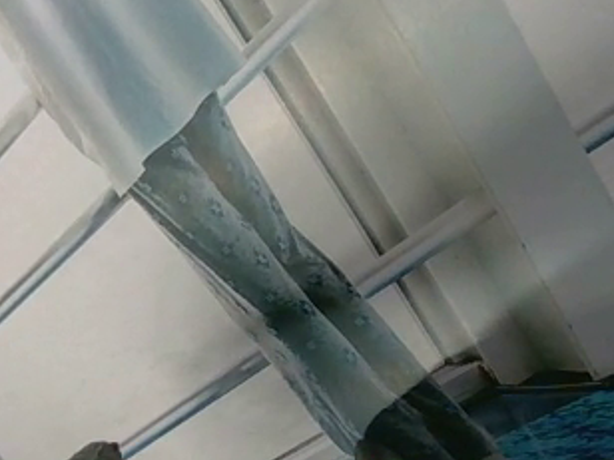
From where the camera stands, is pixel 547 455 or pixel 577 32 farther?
pixel 547 455

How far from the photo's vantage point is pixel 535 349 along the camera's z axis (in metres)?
0.12

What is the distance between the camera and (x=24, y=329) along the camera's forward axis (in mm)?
181

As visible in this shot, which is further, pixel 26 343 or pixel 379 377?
pixel 26 343

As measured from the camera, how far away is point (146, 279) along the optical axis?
0.509 feet

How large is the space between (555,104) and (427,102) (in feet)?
0.05

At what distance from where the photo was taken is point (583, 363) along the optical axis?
119 mm

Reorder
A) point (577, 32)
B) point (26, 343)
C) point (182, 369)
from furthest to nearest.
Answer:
point (26, 343) > point (182, 369) > point (577, 32)

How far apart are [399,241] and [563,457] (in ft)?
0.13

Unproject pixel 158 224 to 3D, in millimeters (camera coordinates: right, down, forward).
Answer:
(-25, -1, 147)

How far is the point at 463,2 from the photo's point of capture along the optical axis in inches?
4.14

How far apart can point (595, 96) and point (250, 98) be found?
0.155 feet

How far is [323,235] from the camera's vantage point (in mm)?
131

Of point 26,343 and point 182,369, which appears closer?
point 182,369

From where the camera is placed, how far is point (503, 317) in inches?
4.81

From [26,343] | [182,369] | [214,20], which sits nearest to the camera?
[214,20]

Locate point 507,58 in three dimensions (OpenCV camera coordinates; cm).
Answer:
(2.3, -2.0, 10.6)

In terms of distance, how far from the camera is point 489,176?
113 mm

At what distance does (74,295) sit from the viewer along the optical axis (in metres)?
0.17

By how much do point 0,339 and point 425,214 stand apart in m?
0.11

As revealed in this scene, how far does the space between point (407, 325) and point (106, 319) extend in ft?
0.21

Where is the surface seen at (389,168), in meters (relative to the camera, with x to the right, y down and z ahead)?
(0.011, -0.008, 0.120)

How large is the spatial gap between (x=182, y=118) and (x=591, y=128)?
60 mm
